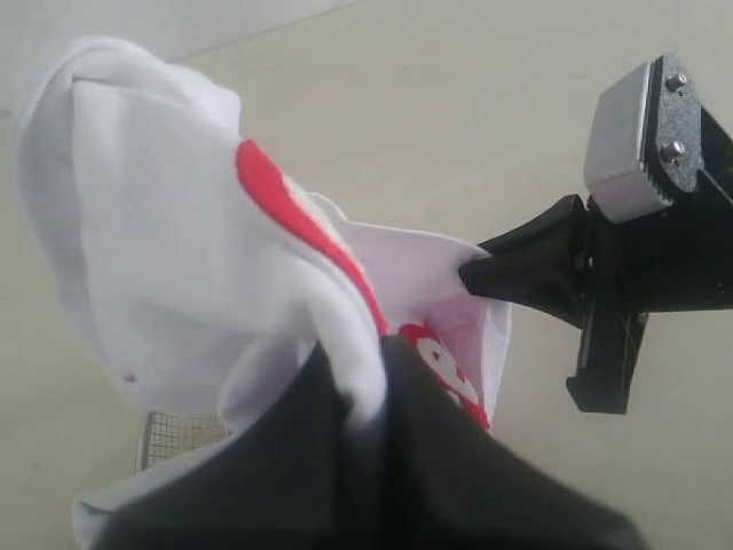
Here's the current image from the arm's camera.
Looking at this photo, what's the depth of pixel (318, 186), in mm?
~537 mm
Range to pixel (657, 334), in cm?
~46.9 cm
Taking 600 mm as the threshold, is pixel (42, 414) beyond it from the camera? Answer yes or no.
no
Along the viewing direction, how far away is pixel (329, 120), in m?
~0.579 m
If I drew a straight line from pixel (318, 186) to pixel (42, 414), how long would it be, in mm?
~291 mm
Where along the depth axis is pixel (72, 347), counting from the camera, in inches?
~17.8 in
